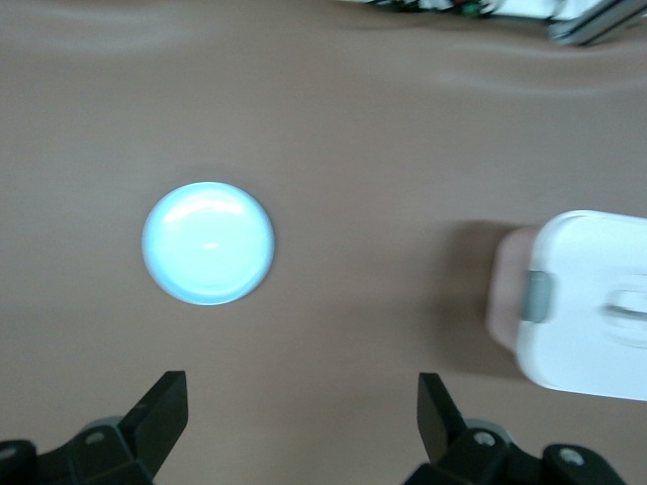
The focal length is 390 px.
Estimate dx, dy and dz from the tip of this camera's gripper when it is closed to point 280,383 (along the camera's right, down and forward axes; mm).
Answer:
(-64, 157, 462)

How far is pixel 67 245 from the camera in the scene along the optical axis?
586 millimetres

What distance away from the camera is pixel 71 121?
57.8 centimetres

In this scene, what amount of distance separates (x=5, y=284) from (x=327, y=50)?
1.978 ft

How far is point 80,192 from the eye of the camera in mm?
584

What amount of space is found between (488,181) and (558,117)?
16.1 centimetres

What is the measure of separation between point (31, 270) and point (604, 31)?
932 millimetres

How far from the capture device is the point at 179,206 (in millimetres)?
592

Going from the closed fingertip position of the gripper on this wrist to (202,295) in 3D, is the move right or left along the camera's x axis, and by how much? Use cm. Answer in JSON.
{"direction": "left", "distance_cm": 18.0}

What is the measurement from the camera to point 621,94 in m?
0.654

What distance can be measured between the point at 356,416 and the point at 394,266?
255 millimetres

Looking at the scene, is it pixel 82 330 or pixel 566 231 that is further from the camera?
pixel 82 330

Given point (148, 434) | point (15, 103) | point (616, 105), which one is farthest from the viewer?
point (616, 105)

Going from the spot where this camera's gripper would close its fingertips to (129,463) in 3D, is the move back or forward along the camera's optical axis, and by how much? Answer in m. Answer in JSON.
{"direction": "back", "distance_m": 0.075}

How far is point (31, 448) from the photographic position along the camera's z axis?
0.346ft

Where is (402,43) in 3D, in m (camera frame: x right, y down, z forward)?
(0.121, -0.322, 0.618)

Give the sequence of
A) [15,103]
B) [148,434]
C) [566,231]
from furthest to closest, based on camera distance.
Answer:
[15,103]
[566,231]
[148,434]

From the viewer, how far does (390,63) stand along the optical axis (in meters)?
0.617

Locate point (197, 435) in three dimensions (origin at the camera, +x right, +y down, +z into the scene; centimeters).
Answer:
(-20.5, 30.1, 61.9)

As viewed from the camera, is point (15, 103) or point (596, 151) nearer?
point (15, 103)

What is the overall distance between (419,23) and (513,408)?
65.7 centimetres

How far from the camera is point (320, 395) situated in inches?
24.96

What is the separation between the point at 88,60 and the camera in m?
0.575

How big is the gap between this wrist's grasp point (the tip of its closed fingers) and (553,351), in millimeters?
460

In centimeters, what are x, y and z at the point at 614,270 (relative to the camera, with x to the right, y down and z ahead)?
(37.4, 3.1, 50.5)

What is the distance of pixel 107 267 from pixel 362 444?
1.620 ft

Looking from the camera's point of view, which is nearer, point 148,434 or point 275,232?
point 148,434
